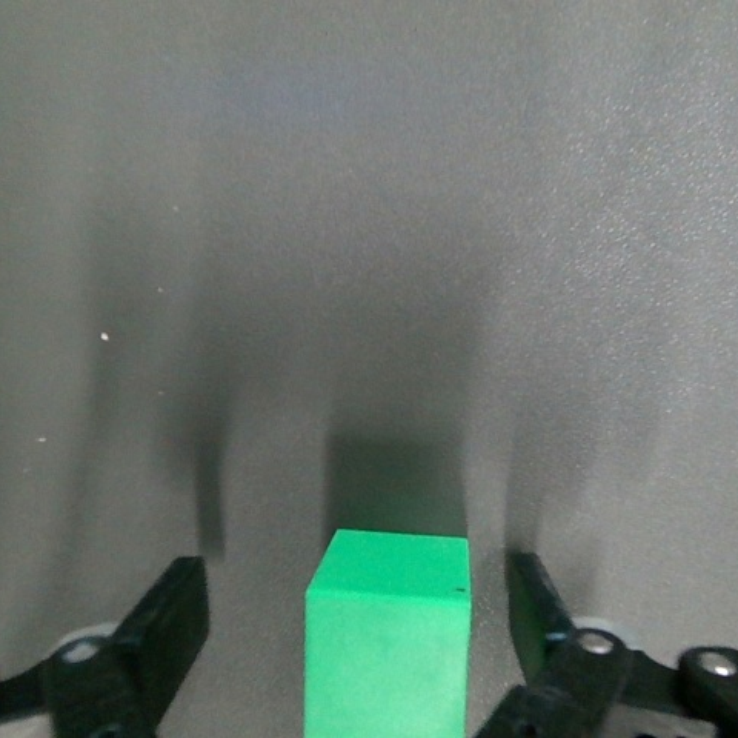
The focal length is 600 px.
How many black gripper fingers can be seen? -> There are two black gripper fingers.
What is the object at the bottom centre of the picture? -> A green block
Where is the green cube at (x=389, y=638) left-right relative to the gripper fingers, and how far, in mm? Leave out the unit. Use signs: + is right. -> +9
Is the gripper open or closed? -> Open
